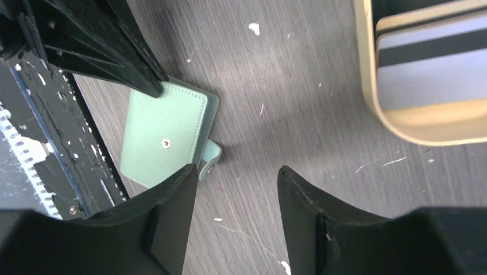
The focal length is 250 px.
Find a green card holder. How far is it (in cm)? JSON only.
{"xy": [167, 143], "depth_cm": 21.6}
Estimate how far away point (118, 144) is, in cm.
26.2
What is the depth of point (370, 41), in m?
0.139
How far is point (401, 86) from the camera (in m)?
0.164
